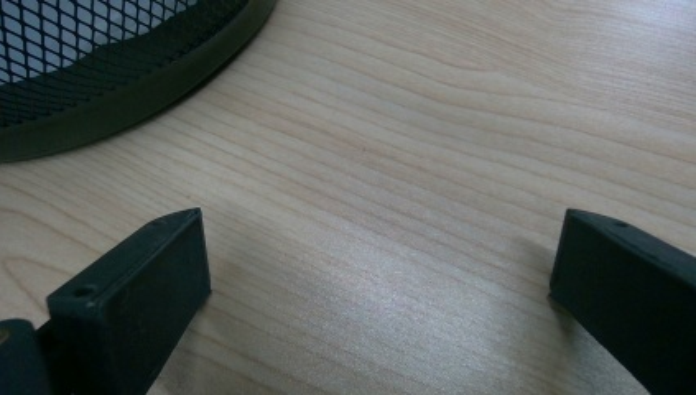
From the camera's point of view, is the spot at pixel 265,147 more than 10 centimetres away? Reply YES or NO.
YES
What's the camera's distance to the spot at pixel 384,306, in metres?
approximately 0.124 metres
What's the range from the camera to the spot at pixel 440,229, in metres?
approximately 0.136 metres
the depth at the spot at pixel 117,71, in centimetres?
approximately 14.6 centimetres
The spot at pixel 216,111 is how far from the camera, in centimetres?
approximately 16.3 centimetres
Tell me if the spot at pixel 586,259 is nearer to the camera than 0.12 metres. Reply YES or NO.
YES
